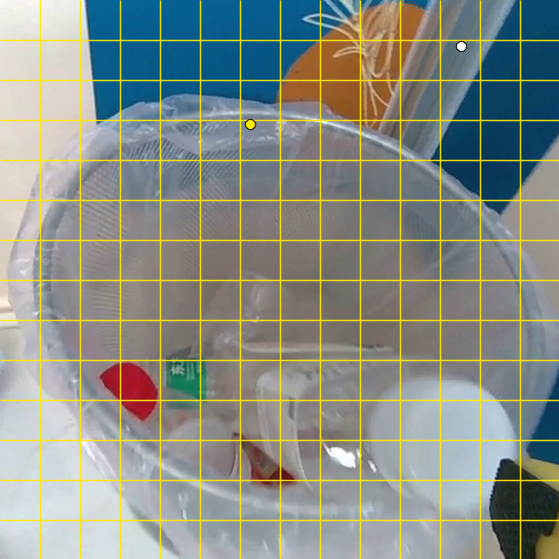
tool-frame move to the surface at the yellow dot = 0.7 cm right, then 2.0 cm up, then 28.6 cm forward.
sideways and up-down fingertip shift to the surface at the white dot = 16.7 cm right, then 6.7 cm up.
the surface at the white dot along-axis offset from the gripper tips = 36.6 cm.
